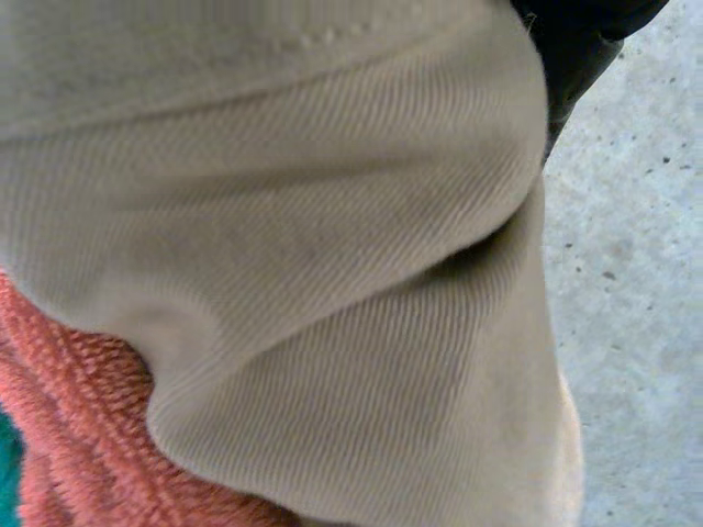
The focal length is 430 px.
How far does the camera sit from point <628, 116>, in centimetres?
49 cm

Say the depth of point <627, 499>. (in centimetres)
47 cm

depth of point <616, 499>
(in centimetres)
47 cm

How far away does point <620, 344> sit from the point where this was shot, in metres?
0.48 m

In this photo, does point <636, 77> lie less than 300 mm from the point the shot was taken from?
No

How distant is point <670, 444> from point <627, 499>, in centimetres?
8 cm

